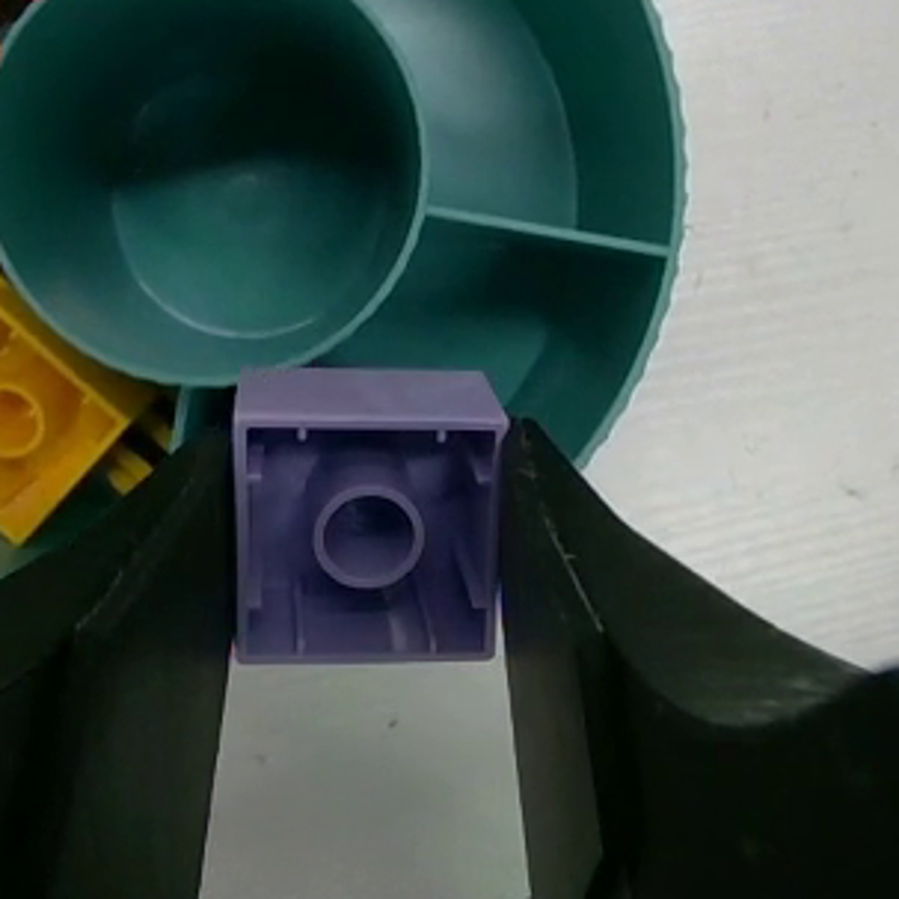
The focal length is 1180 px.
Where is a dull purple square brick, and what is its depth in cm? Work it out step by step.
Pixel: (363, 467)
Opposite edges: (370, 372), (370, 660)
Span in the image = 660 - 372 = 288 px
Physical span: about 3.4 cm
Depth = focal length * physical span / span in the image = 1180 * 3.4 / 288 = 13.9 cm
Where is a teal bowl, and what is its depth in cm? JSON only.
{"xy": [277, 126], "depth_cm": 26.0}
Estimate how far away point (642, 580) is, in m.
0.092
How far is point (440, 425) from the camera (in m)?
0.133
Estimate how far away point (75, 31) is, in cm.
18.9
